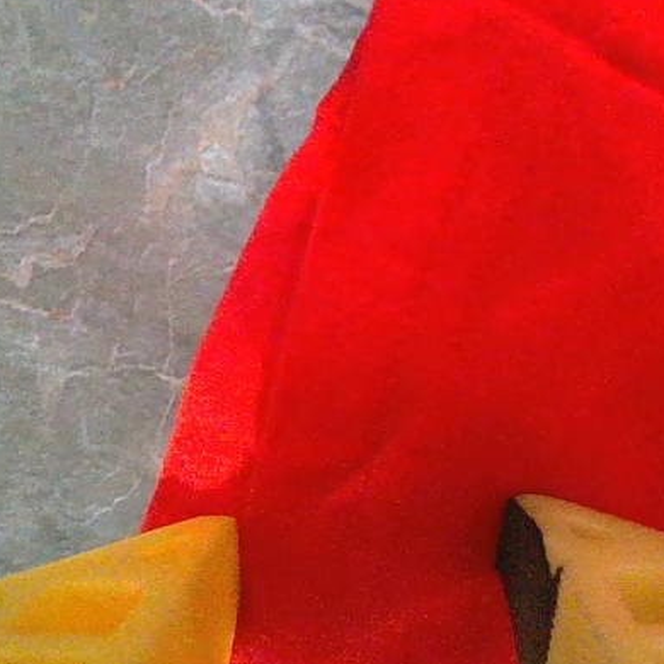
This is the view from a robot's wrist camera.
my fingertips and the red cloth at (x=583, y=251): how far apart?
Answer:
4.8 cm
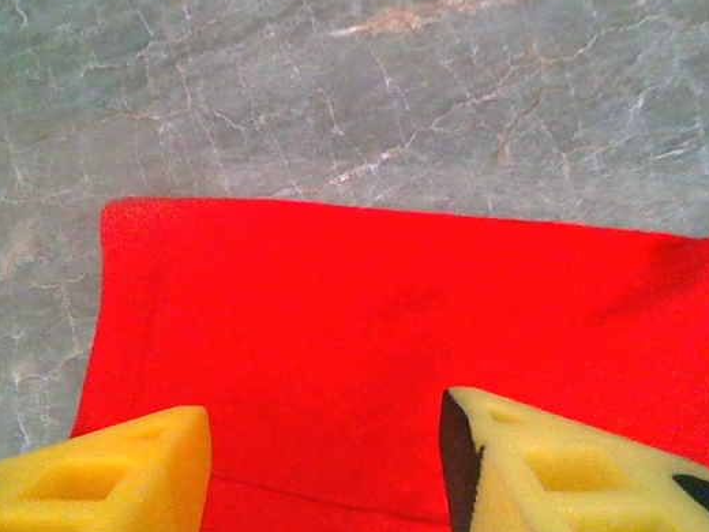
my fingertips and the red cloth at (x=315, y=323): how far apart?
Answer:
7.9 cm
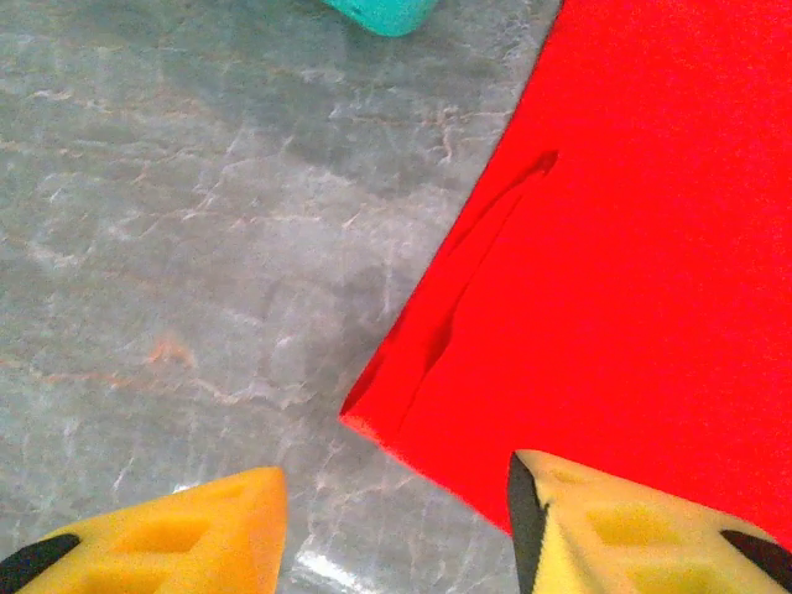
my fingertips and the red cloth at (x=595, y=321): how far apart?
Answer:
13.3 cm
